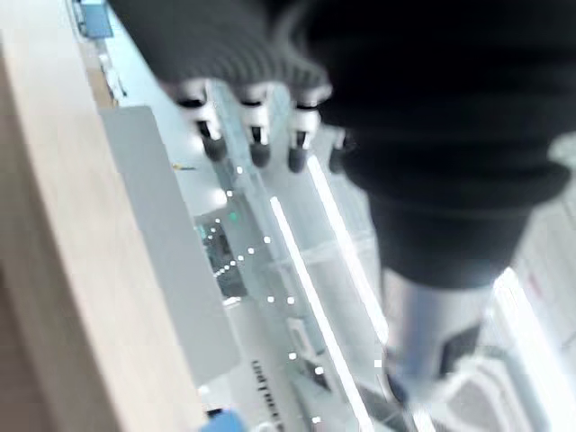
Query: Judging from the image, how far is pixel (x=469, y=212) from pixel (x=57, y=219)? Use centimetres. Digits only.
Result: 9.9
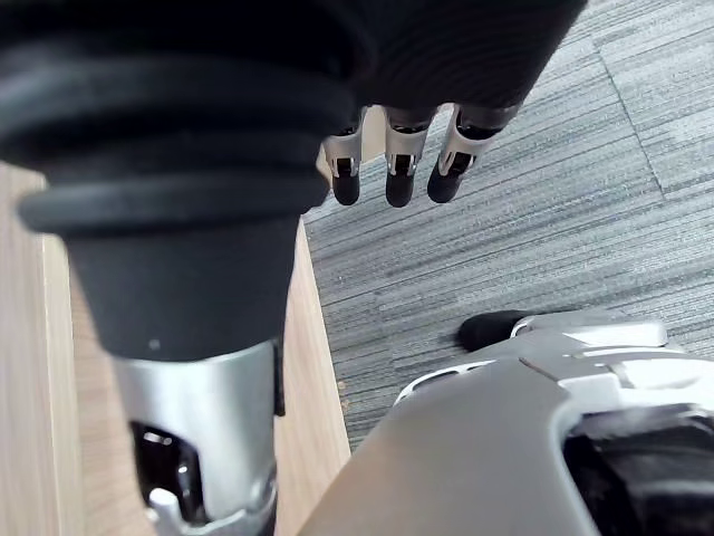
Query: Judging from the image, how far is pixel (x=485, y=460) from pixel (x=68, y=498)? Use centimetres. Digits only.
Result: 32.5
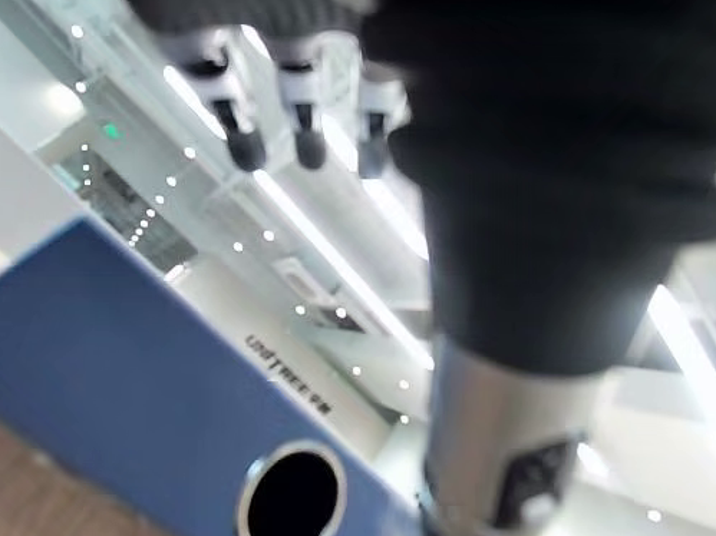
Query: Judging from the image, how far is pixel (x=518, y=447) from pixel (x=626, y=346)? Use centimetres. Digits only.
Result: 2.7
